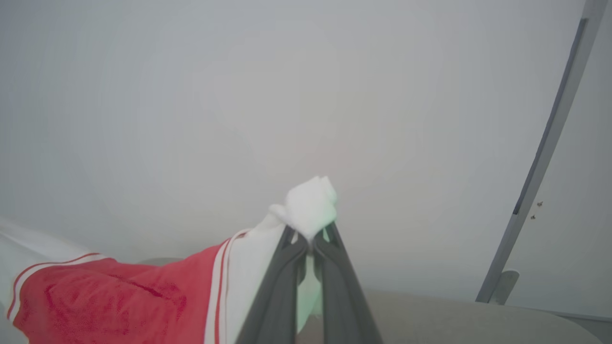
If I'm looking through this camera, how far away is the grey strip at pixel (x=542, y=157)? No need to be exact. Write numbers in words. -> four hundred thirty-one millimetres
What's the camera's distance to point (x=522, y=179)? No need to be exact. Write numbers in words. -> four hundred fifty-six millimetres
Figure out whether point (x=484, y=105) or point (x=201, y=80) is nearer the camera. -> point (x=484, y=105)
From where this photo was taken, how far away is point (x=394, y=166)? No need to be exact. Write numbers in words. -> five hundred eight millimetres
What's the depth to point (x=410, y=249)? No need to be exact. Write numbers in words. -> six hundred two millimetres
